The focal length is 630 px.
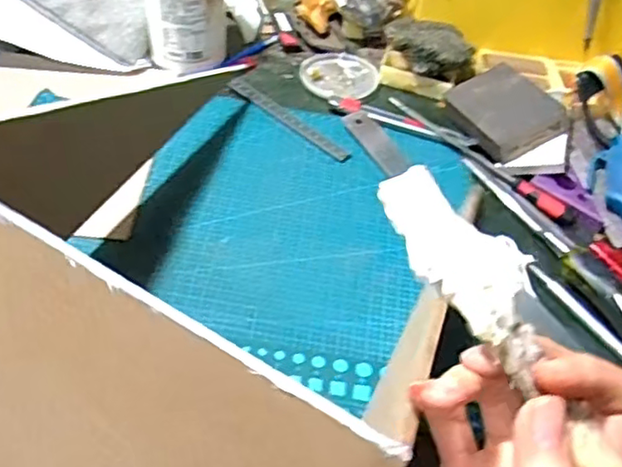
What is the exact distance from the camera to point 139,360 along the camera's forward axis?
245mm

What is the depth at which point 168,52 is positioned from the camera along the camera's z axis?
59.9 cm

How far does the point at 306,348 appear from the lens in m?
0.432

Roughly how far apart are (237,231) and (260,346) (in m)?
0.107

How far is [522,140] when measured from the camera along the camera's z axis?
551 millimetres

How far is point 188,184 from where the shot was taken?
1.720 ft

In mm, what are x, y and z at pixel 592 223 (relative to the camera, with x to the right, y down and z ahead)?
(239, -9, 535)

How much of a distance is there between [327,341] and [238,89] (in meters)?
0.285

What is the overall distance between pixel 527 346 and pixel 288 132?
0.387 meters

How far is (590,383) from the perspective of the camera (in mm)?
209

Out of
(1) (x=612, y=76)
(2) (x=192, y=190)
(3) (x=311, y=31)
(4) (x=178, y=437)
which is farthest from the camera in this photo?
(3) (x=311, y=31)

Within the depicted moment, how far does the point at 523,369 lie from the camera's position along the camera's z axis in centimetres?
21.7

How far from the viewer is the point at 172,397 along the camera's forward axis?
0.247 metres

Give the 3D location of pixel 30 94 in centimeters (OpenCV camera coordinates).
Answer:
(-25.8, -12.8, 57.8)

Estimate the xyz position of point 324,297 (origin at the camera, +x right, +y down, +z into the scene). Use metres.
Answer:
(0.010, 0.047, 0.460)

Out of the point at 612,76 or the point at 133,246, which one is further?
the point at 612,76

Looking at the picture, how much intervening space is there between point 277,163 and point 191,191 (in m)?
0.080

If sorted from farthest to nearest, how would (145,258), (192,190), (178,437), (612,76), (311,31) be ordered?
(311,31), (612,76), (192,190), (145,258), (178,437)

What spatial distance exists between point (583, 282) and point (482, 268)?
0.977 feet

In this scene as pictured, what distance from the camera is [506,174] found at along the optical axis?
551 millimetres

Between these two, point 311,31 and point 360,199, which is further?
point 311,31

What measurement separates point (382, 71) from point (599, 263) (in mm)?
285

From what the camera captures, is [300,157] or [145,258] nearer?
[145,258]
